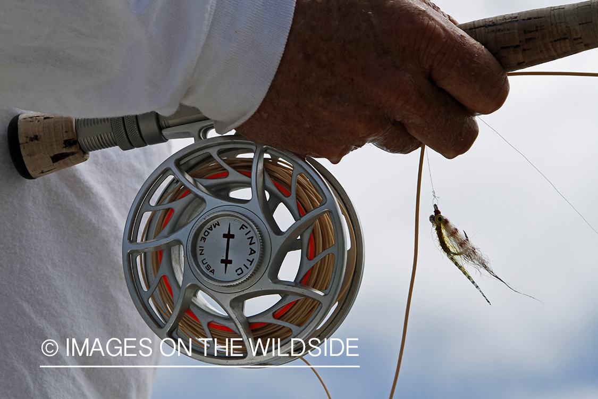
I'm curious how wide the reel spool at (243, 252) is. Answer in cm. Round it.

10 centimeters

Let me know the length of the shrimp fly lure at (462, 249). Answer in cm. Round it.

6 centimeters

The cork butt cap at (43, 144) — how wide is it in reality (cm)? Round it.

3 centimeters

